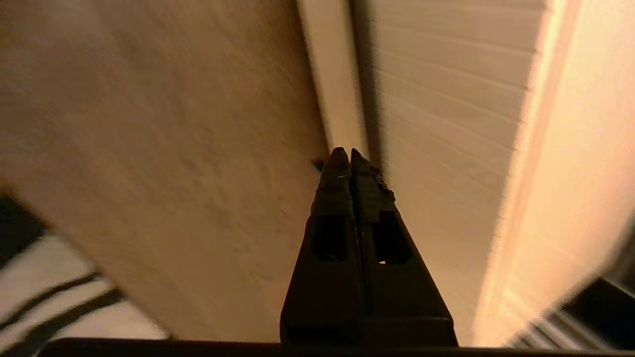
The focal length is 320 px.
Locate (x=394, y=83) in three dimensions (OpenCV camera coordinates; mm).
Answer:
(67, -87, 285)

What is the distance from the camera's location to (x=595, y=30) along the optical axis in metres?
0.176

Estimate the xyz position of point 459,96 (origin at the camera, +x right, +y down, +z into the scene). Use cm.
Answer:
(10.1, -6.0, 22.8)

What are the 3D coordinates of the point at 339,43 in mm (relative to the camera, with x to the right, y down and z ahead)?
(22, -145, 339)

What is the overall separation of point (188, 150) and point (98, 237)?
0.202 m

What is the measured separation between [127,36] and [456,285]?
0.510 meters

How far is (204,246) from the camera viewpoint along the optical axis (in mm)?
623

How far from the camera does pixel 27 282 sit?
0.487 meters

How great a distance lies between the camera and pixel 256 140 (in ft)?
1.867

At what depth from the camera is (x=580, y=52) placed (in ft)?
0.590

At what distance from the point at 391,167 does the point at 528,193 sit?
0.471 feet

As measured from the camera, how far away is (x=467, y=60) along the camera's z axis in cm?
20.7

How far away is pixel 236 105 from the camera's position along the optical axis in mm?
522

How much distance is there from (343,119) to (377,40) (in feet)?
0.487

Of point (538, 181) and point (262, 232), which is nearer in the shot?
point (538, 181)

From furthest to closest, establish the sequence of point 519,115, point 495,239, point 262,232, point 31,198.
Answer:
point 262,232, point 31,198, point 495,239, point 519,115

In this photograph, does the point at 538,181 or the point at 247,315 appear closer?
the point at 538,181

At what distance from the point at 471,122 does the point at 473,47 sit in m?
0.054

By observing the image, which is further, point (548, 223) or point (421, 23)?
point (548, 223)

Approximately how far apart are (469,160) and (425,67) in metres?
0.080

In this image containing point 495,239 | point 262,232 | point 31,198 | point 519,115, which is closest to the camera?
point 519,115

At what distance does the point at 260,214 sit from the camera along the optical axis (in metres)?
0.651

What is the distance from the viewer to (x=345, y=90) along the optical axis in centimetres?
37.5
